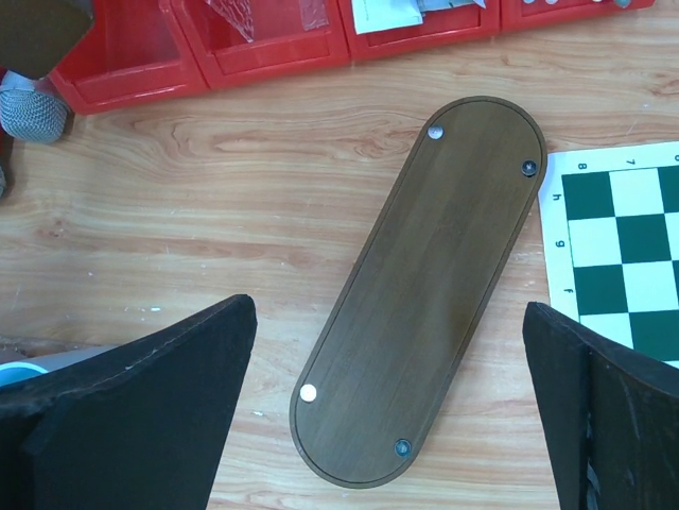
**How far does the TCP still need to travel forward to reach the level of the smooth grey microphone at column 33, row 108 (centimeters)?**
25.0 centimetres

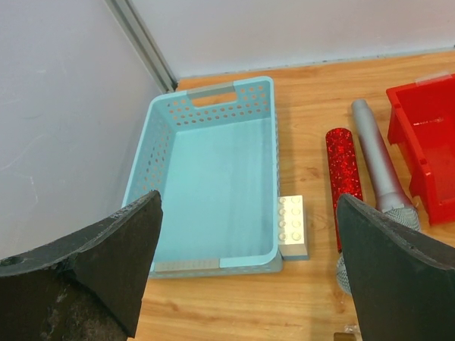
**How far does the TCP still need to travel forward to reach the level of the blue basket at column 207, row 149 (centimeters)?**
29.3 centimetres

